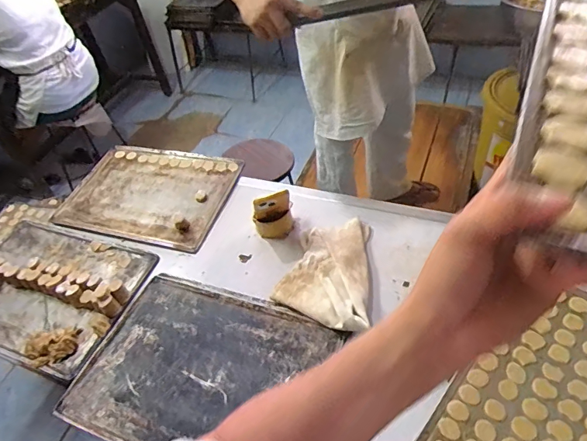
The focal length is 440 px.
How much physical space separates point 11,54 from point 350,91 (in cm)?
143.7

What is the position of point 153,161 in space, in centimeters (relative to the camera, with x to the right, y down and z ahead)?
(-42.2, -17.6, 131.4)

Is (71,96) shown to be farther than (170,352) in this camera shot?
Yes

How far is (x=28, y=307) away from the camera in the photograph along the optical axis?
3.220ft

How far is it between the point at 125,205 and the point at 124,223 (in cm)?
7.5

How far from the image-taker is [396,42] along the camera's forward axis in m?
1.260

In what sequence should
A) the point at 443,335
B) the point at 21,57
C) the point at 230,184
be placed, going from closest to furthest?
1. the point at 443,335
2. the point at 230,184
3. the point at 21,57

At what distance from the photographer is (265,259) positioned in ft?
3.391

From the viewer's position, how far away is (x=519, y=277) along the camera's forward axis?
0.959ft

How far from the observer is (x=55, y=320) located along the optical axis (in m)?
0.961

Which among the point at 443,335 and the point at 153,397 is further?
the point at 153,397

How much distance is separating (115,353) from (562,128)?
0.840 meters

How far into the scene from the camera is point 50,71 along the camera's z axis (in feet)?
6.167

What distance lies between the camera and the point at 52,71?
188.9cm

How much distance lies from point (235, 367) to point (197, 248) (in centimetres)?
34.9

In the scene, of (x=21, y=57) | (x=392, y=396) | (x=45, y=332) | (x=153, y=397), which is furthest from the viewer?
(x=21, y=57)

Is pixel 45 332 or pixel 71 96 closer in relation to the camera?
pixel 45 332

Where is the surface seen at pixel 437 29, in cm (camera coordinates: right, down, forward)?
(77.9, -103.5, 241.6)

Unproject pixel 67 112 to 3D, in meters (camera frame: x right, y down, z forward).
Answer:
(-1.074, -0.513, 2.059)

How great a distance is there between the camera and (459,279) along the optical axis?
0.280 m

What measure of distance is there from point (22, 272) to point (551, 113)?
1086 mm

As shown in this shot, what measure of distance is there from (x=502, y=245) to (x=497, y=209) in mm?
57

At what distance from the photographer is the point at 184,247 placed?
3.568ft
